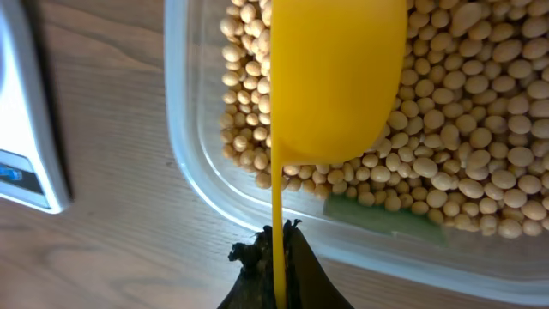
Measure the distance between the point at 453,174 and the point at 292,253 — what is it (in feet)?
0.26

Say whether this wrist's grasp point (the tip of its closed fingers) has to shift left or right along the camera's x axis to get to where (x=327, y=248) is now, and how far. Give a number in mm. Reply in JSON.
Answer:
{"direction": "right", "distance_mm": 21}

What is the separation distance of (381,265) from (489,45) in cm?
8.5

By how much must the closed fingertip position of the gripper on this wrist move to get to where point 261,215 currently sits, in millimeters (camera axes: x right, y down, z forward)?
(-4, -9, 18)

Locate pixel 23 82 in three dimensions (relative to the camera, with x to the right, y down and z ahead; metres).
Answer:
(-0.167, -0.047, 0.186)

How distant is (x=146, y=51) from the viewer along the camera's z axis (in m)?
0.17

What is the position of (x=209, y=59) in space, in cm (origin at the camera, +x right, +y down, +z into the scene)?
(-2.3, -3.5, 10.3)

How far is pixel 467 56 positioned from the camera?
0.318 ft

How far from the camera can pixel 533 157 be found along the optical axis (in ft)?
0.31

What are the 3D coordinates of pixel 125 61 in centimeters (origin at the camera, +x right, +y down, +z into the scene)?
(-9.6, -6.0, 18.1)

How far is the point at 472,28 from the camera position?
0.09 meters

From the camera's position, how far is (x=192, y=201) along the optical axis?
21.2cm

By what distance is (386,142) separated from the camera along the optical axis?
11.2 cm

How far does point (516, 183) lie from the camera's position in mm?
100

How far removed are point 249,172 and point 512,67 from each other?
0.337 feet

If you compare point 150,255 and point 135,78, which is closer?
point 135,78

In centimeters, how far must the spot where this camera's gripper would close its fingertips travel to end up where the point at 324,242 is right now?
2.3

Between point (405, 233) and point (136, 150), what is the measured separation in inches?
7.29

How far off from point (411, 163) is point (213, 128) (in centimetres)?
8.3

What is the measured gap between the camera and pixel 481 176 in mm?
104

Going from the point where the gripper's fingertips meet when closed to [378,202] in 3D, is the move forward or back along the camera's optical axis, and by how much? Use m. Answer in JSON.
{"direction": "forward", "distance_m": 0.021}

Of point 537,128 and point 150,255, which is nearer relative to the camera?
point 537,128

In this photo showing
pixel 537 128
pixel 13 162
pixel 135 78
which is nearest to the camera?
pixel 537 128

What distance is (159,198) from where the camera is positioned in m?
0.22

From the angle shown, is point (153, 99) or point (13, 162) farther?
point (13, 162)

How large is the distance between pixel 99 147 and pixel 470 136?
0.24 metres

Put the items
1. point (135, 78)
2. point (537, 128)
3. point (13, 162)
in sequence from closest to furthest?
point (537, 128), point (135, 78), point (13, 162)
